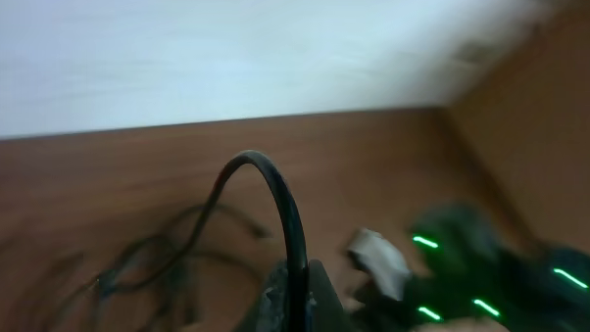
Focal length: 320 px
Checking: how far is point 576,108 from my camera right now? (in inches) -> About 29.8 inches.
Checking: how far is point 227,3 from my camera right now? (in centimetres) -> About 42.4 centimetres.
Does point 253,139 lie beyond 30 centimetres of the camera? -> Yes.
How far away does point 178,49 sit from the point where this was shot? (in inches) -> About 17.9 inches.
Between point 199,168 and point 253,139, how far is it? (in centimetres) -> About 13.2 centimetres.
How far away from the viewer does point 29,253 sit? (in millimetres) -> About 400 millimetres.
